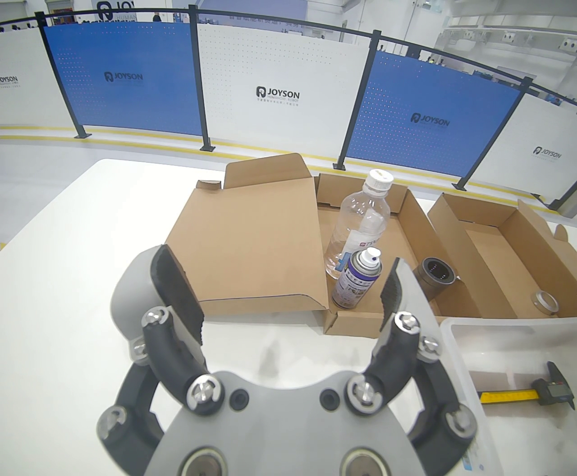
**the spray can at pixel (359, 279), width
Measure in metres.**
approx. 0.041 m

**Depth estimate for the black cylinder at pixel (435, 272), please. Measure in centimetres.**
approx. 32.4 cm

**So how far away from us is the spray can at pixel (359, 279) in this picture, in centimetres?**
approx. 27.5 cm

